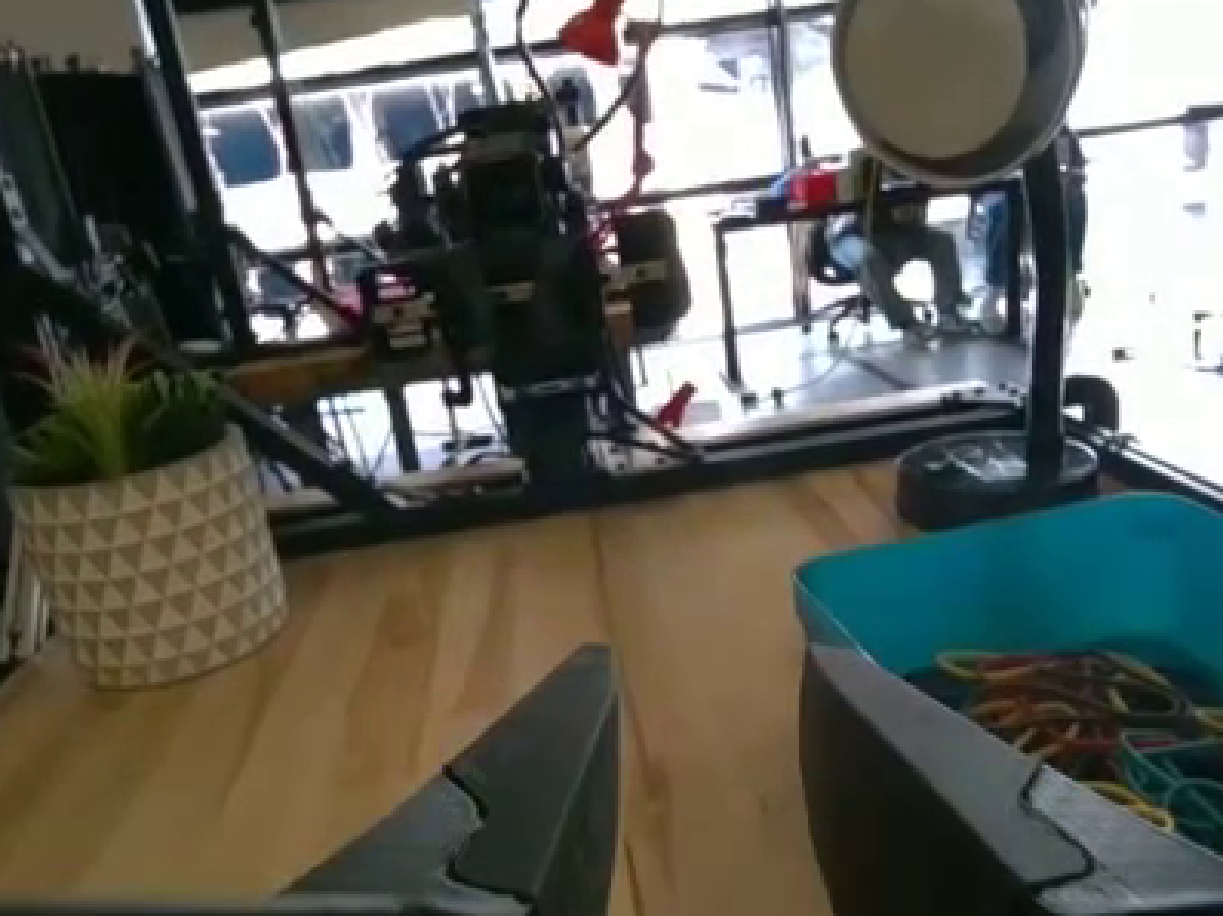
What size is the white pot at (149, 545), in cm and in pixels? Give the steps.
True size: about 11.8 cm
Edges: (130, 478), (183, 677)
Apparent size = sqrt((183 - 130)^2 + (677 - 478)^2) = 206 px
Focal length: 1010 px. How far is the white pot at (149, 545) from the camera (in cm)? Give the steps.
Distance from the camera = focal length * true size / apparent size = 1010 * 11.8 / 206 = 57.9 cm
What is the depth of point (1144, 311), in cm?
444.4
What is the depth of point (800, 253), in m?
4.64
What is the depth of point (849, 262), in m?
4.63
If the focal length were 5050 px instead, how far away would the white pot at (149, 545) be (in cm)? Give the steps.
Distance from the camera = focal length * true size / apparent size = 5050 * 11.8 / 206 = 289.3 cm
